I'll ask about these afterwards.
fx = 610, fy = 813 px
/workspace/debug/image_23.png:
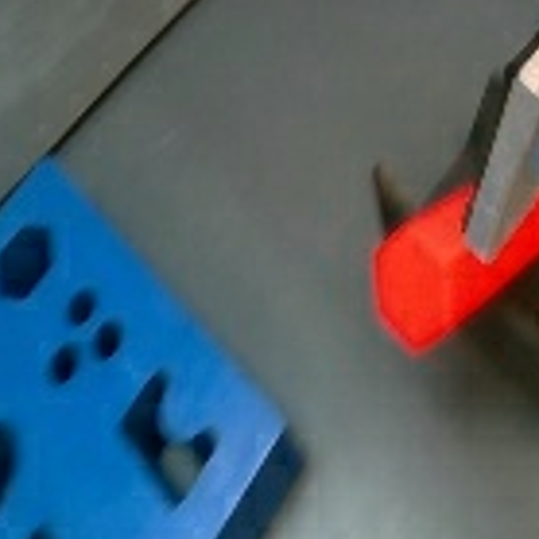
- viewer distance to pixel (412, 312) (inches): 9.8
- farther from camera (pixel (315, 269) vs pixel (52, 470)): pixel (315, 269)
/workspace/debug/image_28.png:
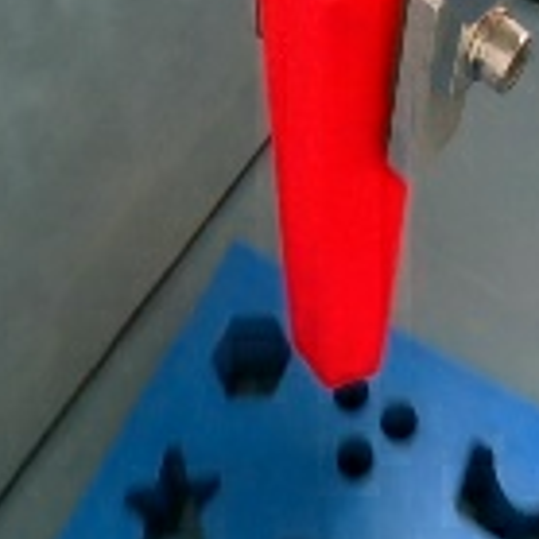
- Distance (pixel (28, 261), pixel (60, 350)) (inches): 1.7
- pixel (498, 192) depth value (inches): 17.0
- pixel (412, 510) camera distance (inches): 11.2
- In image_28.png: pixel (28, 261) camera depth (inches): 14.4
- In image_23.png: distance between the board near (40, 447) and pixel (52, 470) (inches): 0.5
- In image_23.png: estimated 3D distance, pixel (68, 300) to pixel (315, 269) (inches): 5.9
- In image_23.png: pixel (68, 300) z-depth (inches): 14.6
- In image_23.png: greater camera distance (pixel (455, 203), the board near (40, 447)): board near (40, 447)
